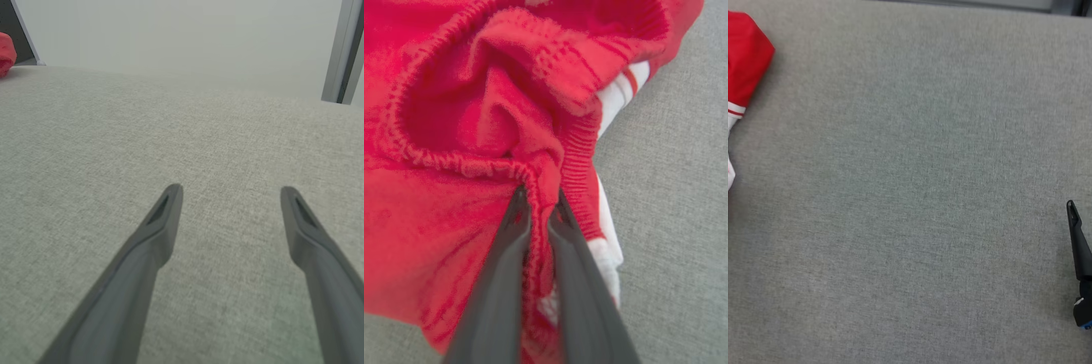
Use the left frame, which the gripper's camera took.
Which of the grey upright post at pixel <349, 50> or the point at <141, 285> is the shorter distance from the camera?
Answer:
It looks like the point at <141, 285> is nearer.
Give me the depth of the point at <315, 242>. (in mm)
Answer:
71mm or so.
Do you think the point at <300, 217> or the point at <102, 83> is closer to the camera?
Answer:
The nearer one is the point at <300, 217>.
